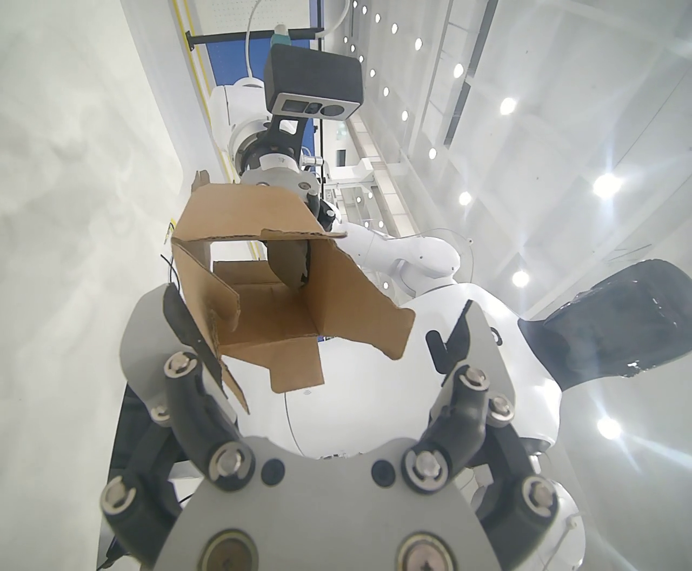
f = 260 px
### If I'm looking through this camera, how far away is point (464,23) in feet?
Roughly 13.2 feet from the viewpoint.

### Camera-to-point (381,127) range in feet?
That's 22.0 feet.

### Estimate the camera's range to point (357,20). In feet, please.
Maybe 20.2 feet.

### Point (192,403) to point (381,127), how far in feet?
approx 26.4 feet

